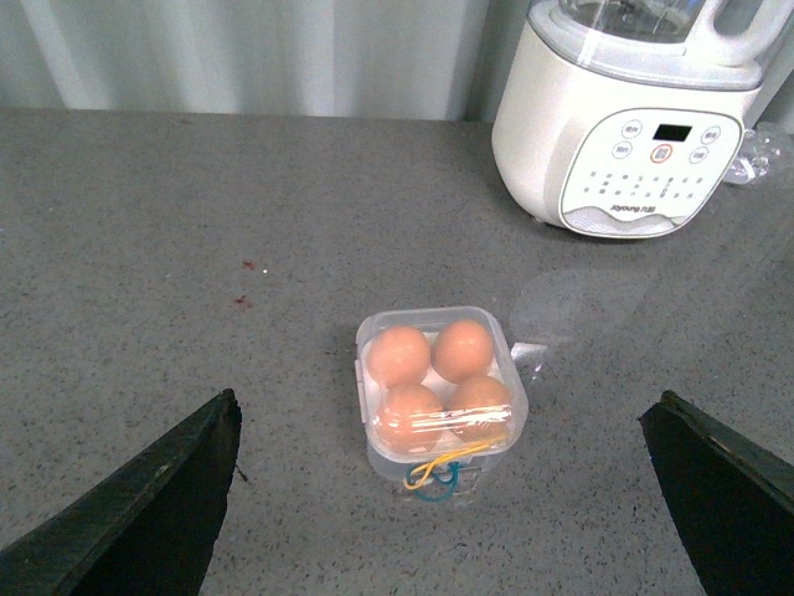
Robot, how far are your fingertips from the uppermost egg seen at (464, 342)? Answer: Around 232 mm, I'd say.
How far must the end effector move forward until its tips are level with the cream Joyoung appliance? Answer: 358 mm in the pointing direction.
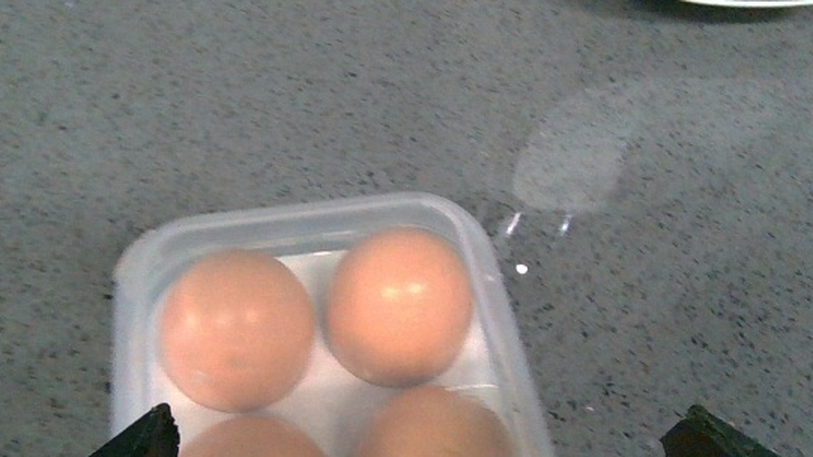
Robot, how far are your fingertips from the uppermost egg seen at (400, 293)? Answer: Around 56 mm, I'd say.
